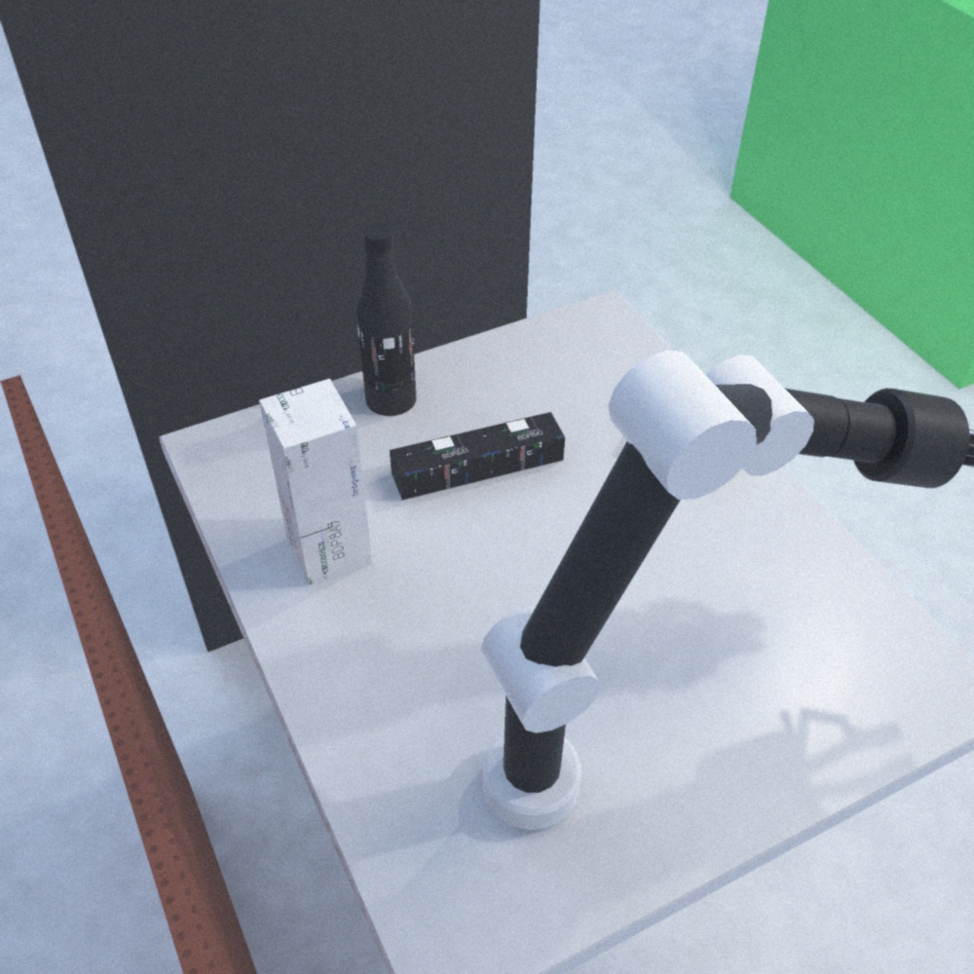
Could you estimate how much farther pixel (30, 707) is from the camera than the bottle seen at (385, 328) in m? about 0.69 meters
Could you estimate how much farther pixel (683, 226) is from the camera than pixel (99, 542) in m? about 0.74 meters
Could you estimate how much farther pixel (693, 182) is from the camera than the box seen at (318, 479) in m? about 2.00 meters
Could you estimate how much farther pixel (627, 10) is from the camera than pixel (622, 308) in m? about 2.34 meters
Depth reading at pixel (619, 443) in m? about 1.21 meters
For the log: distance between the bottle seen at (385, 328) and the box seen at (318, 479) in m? about 0.24 meters
